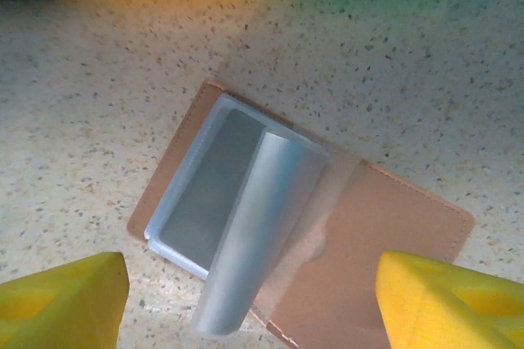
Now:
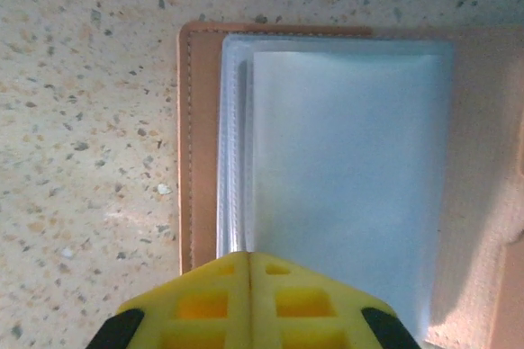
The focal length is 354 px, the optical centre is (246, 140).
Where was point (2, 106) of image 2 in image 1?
[130, 171]
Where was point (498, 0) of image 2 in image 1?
[385, 75]
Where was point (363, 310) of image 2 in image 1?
on the gripper
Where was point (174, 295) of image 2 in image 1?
on the gripper
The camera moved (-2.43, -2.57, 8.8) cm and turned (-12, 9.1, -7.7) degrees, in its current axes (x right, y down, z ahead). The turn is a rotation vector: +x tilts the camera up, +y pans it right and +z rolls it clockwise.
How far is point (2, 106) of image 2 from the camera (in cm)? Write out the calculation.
Match in image 1: (130, 171)
Lens distortion: small
Without the rotation = (130, 171) rotated by (12, -9.1, 7.7) degrees = (64, 75)
Shift in x = 64 - 2 = 62 px
Pixels from centre = 64 - 246 = -182 px
Depth = (focal length × move right - pixels from centre × move ahead) / shift = (354 × (-2.43) - (-182) × 8.8) / 62 = (-860.22 - (-1601.6)) / 62 = 741.38 / 62 = 12.0 cm
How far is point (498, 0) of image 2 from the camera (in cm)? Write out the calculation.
Match in image 1: (385, 75)
Lens distortion: small
Without the rotation = (385, 75) rotated by (12, -9.1, 7.7) degrees = (342, 16)
Shift in x = 342 - 498 = -156 px
Pixels from centre = 342 - 246 = 96 px
Depth = (focal length × move right - pixels from centre × move ahead) / shift = (354 × (-2.43) - 96 × 8.8) / (-156) = (-860.22 - 844.8) / (-156) = -1705.02 / (-156) = 10.9 cm
